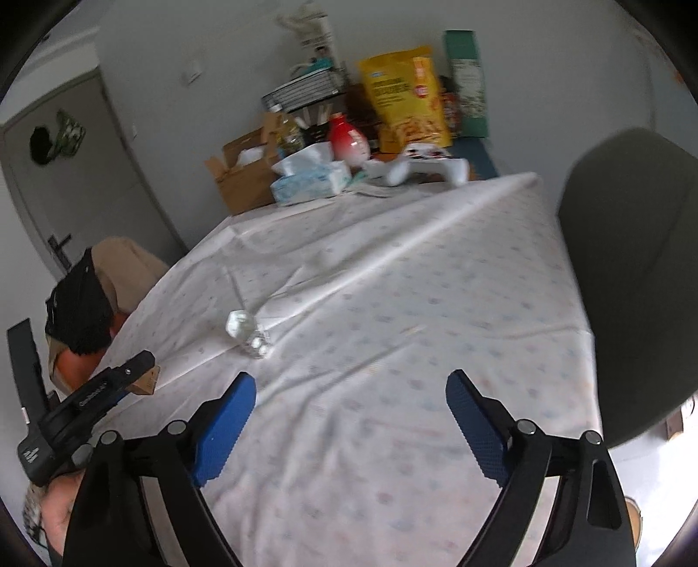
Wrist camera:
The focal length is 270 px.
the depth at the point near [248, 331]? 23.0 cm.
quick check: the point at [391, 102] or the point at [338, 317] closer to cam? The point at [338, 317].
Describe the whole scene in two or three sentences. A table covered with a pale patterned cloth fills most of the view, with a small crumpled shiny item lying on it and a cluster of household items at the far end. A grey chair is on the right, and clothing is draped at the left in front of a closed grey door. Two dark gripper fingers with blue pads reach in from the bottom.
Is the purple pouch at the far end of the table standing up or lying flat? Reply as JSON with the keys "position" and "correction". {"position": "standing up", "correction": "The pouch is yellow, not purple."}
depth from camera for the point at [146, 272] 53.6 cm.
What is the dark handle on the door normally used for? It is used to open and close the door.
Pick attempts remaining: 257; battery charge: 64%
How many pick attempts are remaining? There are 257 pick attempts remaining.
